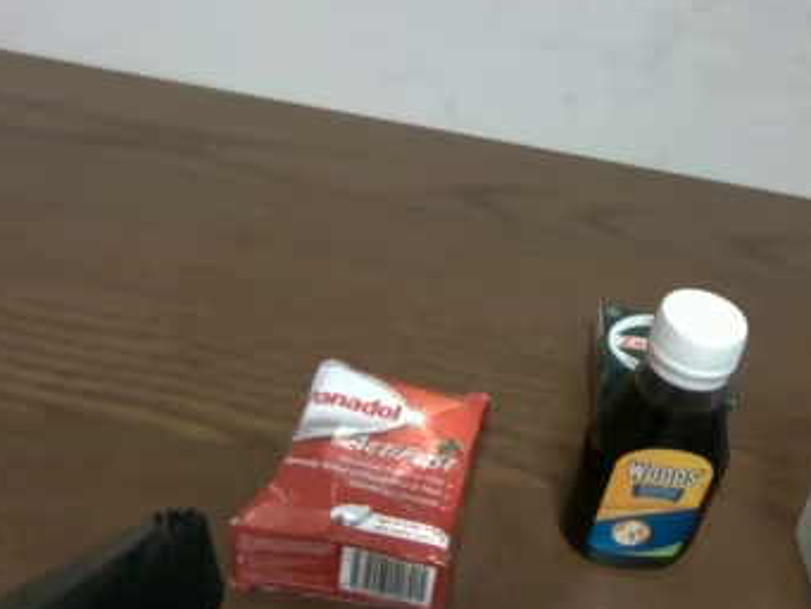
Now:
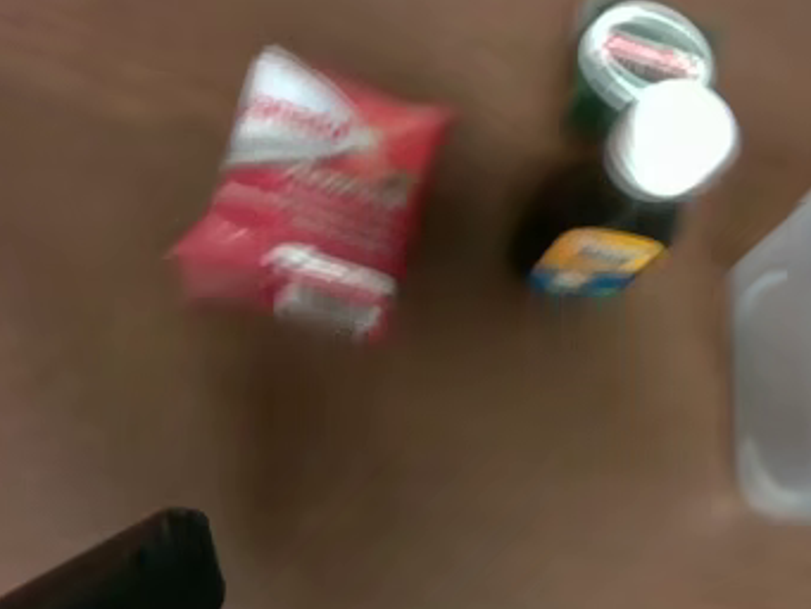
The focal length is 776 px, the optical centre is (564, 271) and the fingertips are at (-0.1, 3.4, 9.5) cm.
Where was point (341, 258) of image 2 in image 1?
[396, 516]
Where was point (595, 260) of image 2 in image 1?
[652, 496]
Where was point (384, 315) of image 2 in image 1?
[442, 574]
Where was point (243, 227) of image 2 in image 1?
[300, 493]
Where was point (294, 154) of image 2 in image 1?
[348, 431]
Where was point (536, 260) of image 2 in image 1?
[594, 515]
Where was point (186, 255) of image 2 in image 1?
[244, 523]
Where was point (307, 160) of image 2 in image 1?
[361, 436]
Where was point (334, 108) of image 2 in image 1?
[384, 397]
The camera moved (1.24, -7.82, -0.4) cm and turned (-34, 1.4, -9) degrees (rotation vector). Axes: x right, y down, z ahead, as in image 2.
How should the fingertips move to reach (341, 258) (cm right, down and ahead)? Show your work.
In image 1: (396, 516)
Lens distortion: small
Corrected for the turn = (396, 516) rotated by (34, -1.4, 9) degrees = (376, 11)
Parallax in y = 11 − 258 = -247 px
Pixels from centre = 11 − 271 = -260 px
Depth = (focal length × move down − pixels from centre × move ahead) ÷ parallax = (776 × (-7.82) − (-260) × (-0.4)) ÷ (-247) = (-6068.32 − 104) ÷ (-247) = -6172.32 ÷ (-247) = 25.0 cm
Right of the camera = (x − centre x) × depth ÷ focal length = (341 − 564) × 25.0 ÷ 776 = -7.2 cm
Down from the camera = (y − centre y) × depth ÷ focal length = (258 − 271) × 25.0 ÷ 776 = -0.4 cm
Offset = (right, down, depth) − fingertips = (-7.2, -0.4, 25.0) − (-0.1, 3.4, 9.5) = (-7.1, -3.8, 15.5) cm
Is that point where the fingertips would close? no
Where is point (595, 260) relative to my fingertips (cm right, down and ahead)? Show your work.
In image 1: (652, 496)
Lens distortion: small
Corrected for the turn = (652, 496) rotated by (34, -1.4, 9) degrees = (634, 33)
Parallax in y = 33 − 260 = -227 px
Pixels from centre = 33 − 271 = -238 px
Depth = (focal length × move down − pixels from centre × move ahead) ÷ parallax = (776 × (-7.82) − (-238) × (-0.4)) ÷ (-227) = (-6068.32 − 95.2) ÷ (-227) = -6163.52 ÷ (-227) = 27.2 cm
Right of the camera = (x − centre x) × depth ÷ focal length = (595 − 564) × 27.2 ÷ 776 = 1.1 cm
Down from the camera = (y − centre y) × depth ÷ focal length = (260 − 271) × 27.2 ÷ 776 = -0.4 cm
Offset = (right, down, depth) − fingertips = (1.1, -0.4, 27.2) − (-0.1, 3.4, 9.5) = (1.2, -3.8, 17.7) cm
Is that point where the fingertips would close? no
